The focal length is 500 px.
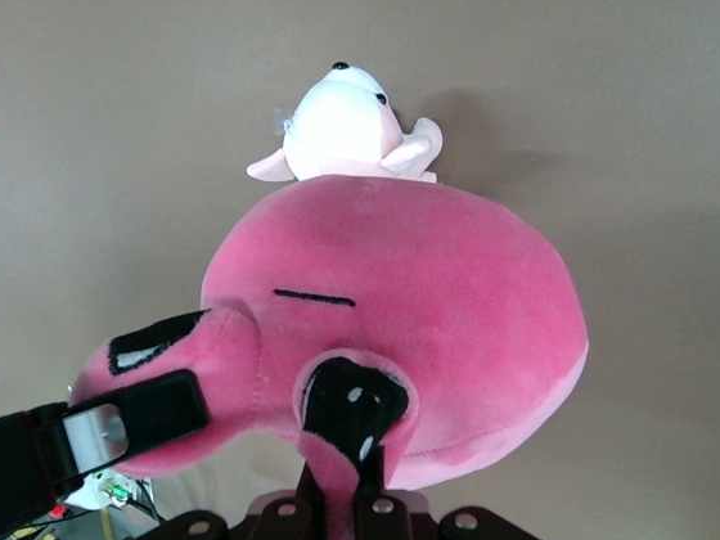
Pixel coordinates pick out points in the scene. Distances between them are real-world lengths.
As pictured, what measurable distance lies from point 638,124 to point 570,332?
35.8cm

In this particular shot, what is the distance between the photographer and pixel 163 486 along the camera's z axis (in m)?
0.944

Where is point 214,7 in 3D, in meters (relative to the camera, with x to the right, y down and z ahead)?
(-0.176, -0.317, 0.615)

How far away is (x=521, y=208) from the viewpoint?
515 mm

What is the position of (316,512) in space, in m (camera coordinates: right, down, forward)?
(-0.011, 0.060, 0.122)

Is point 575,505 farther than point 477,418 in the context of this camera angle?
Yes

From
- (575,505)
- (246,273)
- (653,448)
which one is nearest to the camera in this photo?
(246,273)

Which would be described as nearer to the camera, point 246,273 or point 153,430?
point 153,430

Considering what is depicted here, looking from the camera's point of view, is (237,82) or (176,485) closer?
(237,82)

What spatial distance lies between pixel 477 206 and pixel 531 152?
33.7 centimetres

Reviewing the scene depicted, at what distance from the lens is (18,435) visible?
0.161m

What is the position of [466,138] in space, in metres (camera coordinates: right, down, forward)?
(0.111, -0.138, 0.521)

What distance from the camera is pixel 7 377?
1.095m

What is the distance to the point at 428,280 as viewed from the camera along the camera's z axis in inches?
6.67

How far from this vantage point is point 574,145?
0.476m

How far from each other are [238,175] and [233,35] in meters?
0.167

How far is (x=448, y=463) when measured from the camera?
163 millimetres

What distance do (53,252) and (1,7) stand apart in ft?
1.252

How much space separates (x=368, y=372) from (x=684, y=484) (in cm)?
54.7

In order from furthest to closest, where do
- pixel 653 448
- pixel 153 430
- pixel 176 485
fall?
pixel 176 485
pixel 653 448
pixel 153 430

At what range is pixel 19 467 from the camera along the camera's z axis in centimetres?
15.9

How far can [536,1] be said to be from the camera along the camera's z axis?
0.459m

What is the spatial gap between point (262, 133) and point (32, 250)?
0.568 metres
